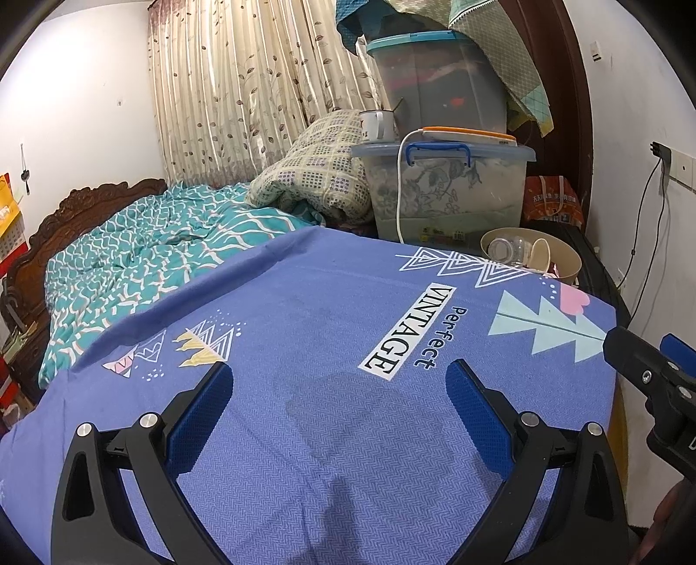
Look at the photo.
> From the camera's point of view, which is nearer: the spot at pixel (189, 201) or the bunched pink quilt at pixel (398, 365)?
can't see any bunched pink quilt
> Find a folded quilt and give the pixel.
(313, 174)
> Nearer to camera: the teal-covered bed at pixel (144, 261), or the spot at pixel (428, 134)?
the spot at pixel (428, 134)
